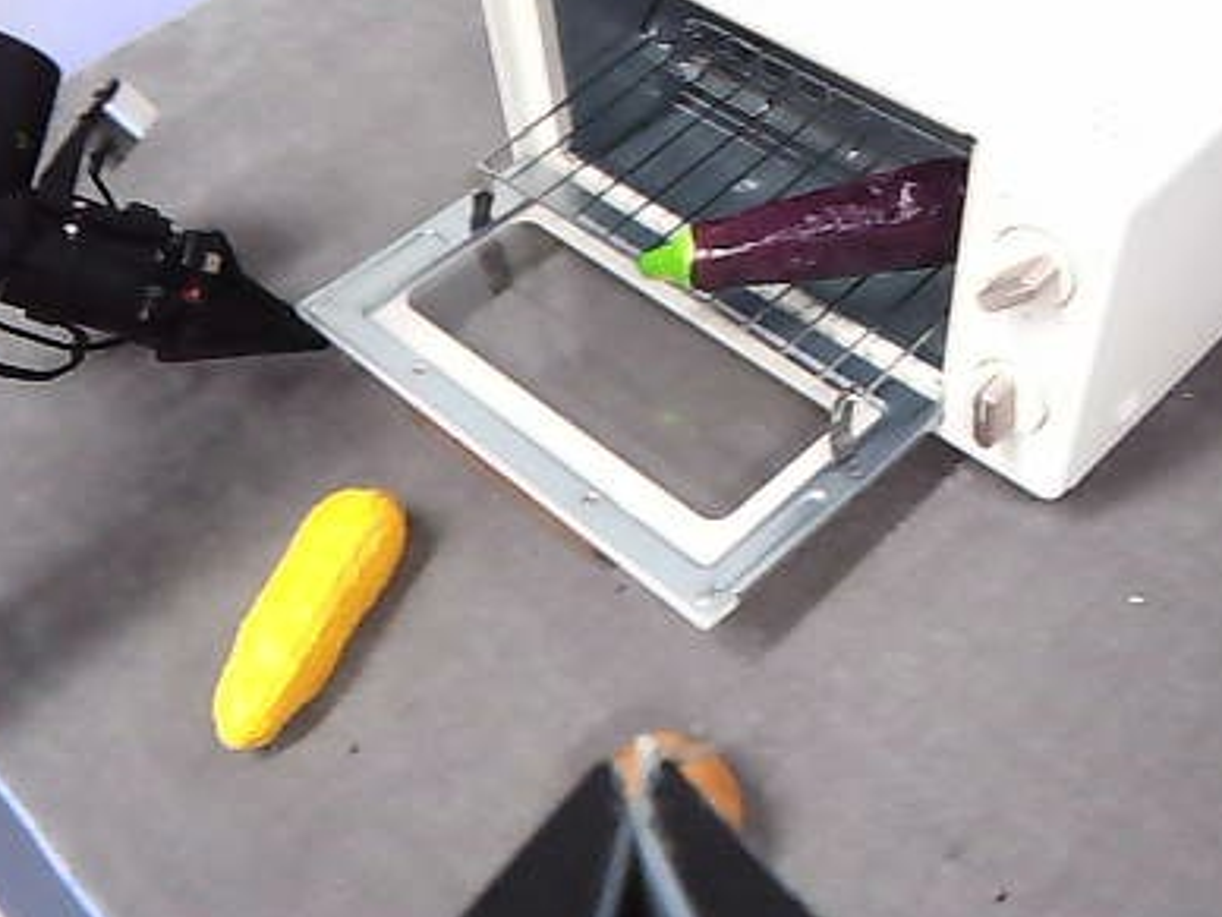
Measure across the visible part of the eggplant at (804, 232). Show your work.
True size ≈ 3.7 cm
Edge pixels: (800, 197), (811, 281)
Apparent size = √((811 - 800)² + (281 - 197)²) = 85 px
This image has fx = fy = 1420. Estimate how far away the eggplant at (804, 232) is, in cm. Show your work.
Depth = focal length × true size / apparent size = 1420 × 3.7 / 85 = 61.8 cm
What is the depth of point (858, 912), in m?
0.560
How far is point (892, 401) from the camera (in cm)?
66.1
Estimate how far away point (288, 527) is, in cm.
69.6
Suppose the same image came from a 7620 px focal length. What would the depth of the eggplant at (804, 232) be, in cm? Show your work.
Depth = focal length × true size / apparent size = 7620 × 3.7 / 85 = 331.7 cm
